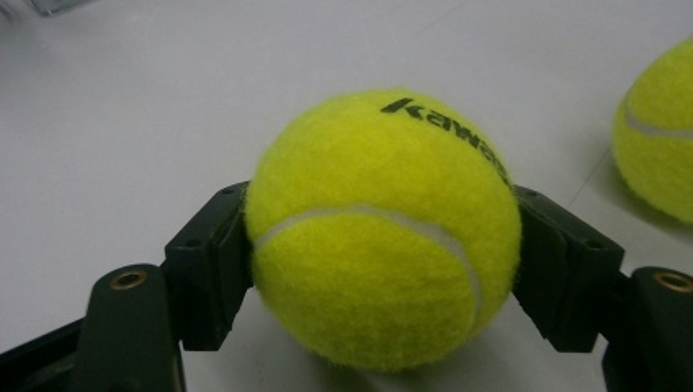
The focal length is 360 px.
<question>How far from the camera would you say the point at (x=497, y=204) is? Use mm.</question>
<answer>approx. 58 millimetres</answer>
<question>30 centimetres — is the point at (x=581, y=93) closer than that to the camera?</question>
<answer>yes</answer>
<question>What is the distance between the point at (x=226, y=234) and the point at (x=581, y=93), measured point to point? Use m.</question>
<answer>approx. 0.178 metres</answer>
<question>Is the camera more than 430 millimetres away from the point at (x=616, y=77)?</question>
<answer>no</answer>
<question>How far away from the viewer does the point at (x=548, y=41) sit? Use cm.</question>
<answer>approx. 19.6 centimetres</answer>
